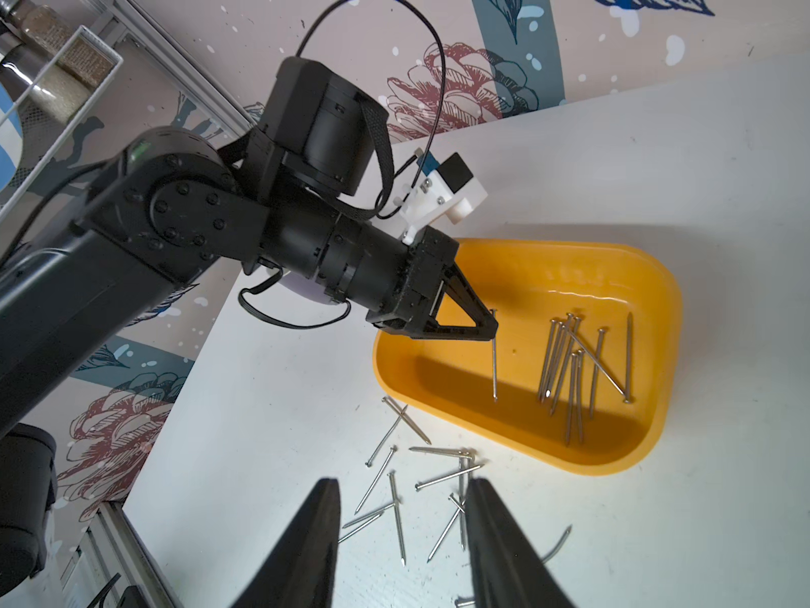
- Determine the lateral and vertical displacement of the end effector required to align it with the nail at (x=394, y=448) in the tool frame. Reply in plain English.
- To center the nail at (x=394, y=448) on the tool axis, the gripper moves 0.8 centimeters left and 20.6 centimeters down.
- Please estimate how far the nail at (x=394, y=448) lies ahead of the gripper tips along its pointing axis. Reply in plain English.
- The forward offset of the nail at (x=394, y=448) from the gripper's fingertips along the tool axis is 19.7 centimeters.
